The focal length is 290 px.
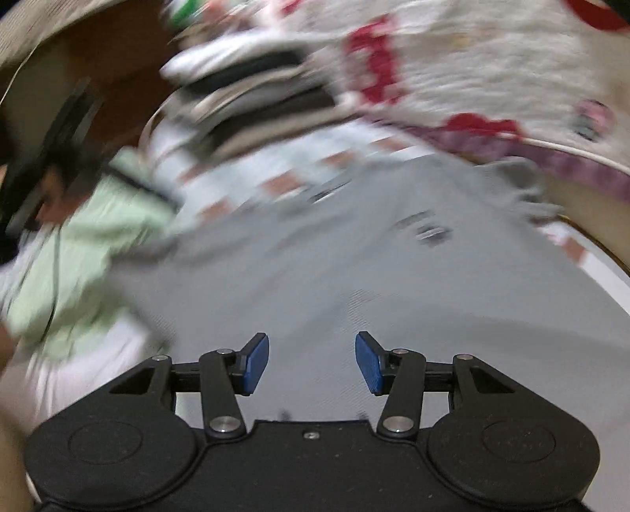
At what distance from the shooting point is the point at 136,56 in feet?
1.958

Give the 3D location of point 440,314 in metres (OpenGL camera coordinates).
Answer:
(0.130, -0.044, -0.276)

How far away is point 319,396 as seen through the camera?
0.239 meters

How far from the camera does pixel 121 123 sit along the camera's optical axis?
70.9 cm

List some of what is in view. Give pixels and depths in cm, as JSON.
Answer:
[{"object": "pale green garment", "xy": [82, 252], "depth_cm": 42.2}]

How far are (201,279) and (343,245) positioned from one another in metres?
0.181

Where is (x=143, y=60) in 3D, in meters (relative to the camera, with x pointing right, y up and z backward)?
(-0.528, 0.658, -0.619)

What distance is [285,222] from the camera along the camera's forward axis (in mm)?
407

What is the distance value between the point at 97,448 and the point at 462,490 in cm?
7.0

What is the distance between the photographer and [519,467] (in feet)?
0.115

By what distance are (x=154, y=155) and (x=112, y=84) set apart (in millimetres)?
307

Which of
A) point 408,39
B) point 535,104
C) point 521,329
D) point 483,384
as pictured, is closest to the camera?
point 483,384

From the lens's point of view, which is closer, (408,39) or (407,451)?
(407,451)

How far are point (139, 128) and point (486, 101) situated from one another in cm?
97.5

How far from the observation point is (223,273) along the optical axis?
1.142 feet

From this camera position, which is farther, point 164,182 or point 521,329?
point 164,182

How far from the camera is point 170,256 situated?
14.25 inches

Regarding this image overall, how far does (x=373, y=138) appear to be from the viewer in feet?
1.968
